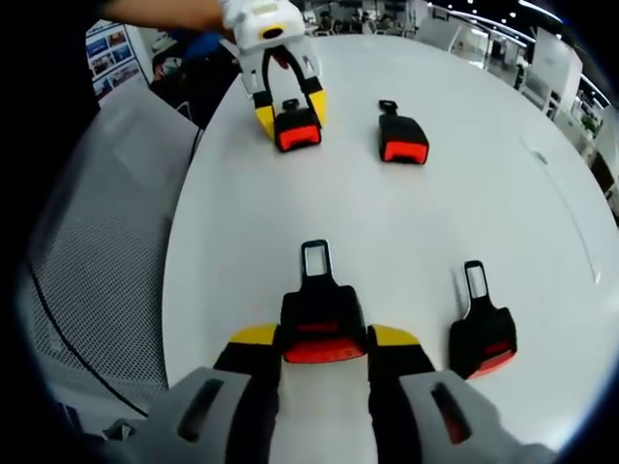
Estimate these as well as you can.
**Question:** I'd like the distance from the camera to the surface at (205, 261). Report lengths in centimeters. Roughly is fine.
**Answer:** 17 centimeters

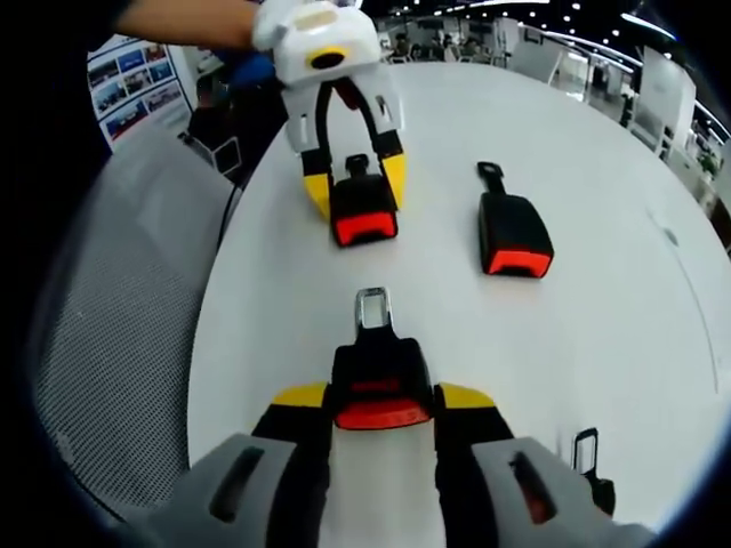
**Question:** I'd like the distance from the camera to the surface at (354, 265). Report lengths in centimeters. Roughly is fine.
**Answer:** 19 centimeters

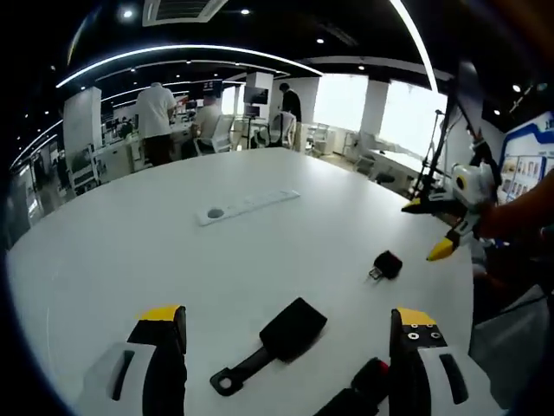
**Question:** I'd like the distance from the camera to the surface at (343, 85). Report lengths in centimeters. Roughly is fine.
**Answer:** 359 centimeters

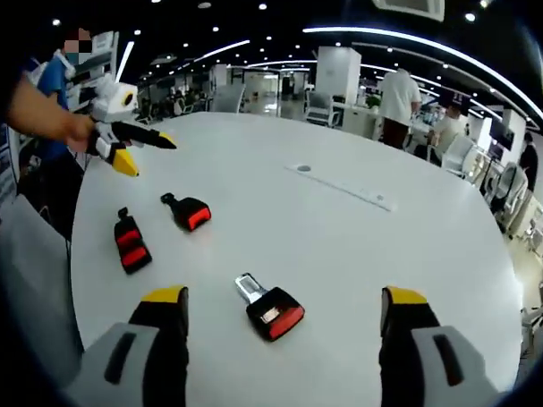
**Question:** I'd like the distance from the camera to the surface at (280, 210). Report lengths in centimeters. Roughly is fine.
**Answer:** 35 centimeters

